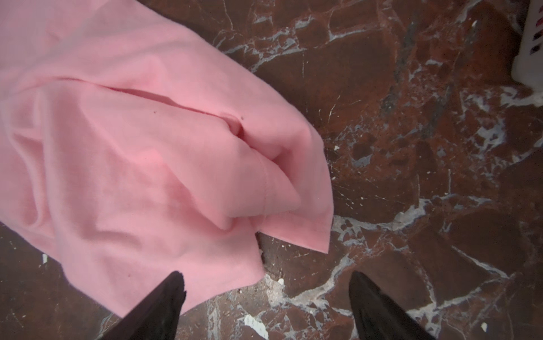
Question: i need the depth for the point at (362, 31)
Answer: 16.7 centimeters.

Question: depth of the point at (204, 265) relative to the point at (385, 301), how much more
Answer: 6.1 centimeters.

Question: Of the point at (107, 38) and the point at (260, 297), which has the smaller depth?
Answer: The point at (107, 38).

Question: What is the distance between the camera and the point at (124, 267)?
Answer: 12.7 centimeters.

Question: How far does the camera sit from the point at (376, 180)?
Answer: 16.8 centimeters.

